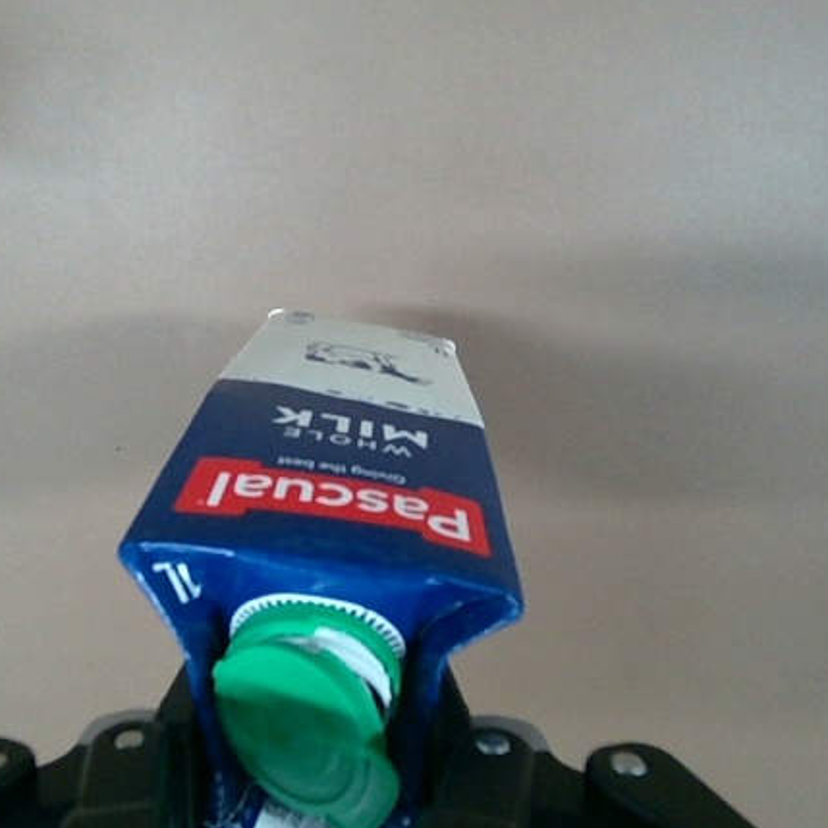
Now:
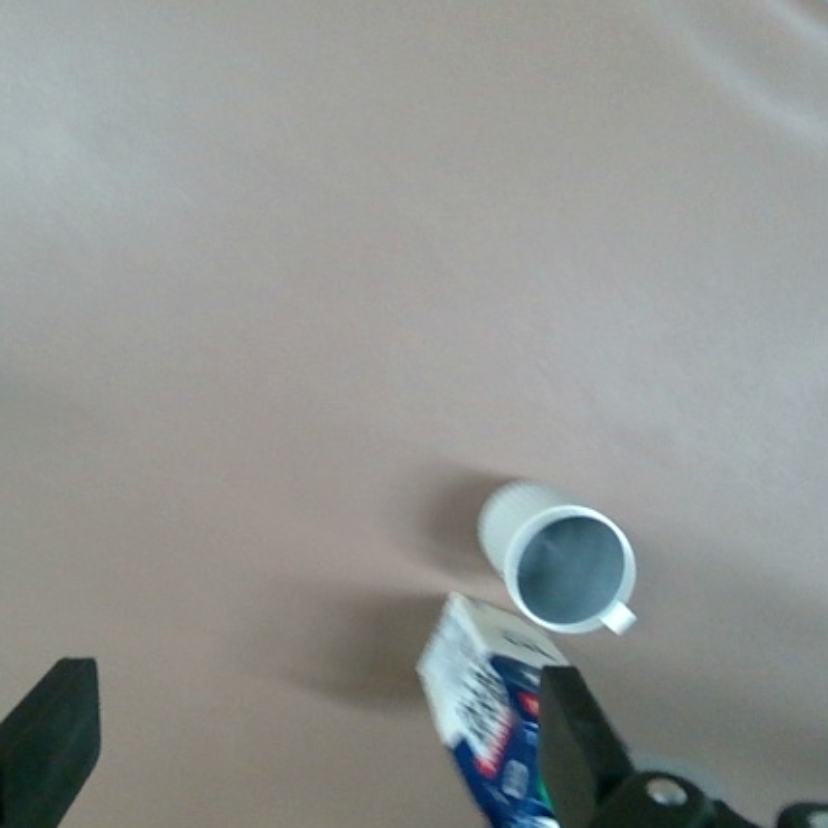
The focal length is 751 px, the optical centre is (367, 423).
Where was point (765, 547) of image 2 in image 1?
out of view
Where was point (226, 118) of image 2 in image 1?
[590, 121]
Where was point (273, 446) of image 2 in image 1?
[754, 479]
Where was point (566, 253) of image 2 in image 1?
out of view
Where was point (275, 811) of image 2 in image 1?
out of view
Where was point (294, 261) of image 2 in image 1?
[722, 259]
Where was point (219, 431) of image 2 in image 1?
[686, 485]
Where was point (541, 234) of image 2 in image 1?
out of view
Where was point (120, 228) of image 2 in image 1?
[505, 305]
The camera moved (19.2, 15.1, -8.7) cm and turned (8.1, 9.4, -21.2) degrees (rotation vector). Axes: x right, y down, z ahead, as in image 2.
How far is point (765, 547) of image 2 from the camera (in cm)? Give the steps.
In image 1: out of view, so can't triangulate
Depth by eye ≈ 59.7 cm
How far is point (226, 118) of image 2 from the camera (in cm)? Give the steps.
In image 1: (590, 121)
Lens distortion: small
Corrected for the turn = (590, 121) rotated by (-8.1, -9.4, 21.2) degrees = (525, 316)
Disparity in x = 525 − 226 = 299 px
Pixels from centre = 525 − 367 = 158 px
Depth = (focal length × move right − pixels from centre × move ahead) ÷ disparity = (751 × 19.2 − 158 × (-8.7)) ÷ 299 = (14419.2 − (-1374.6)) ÷ 299 = 15793.8 ÷ 299 = 52.8 cm
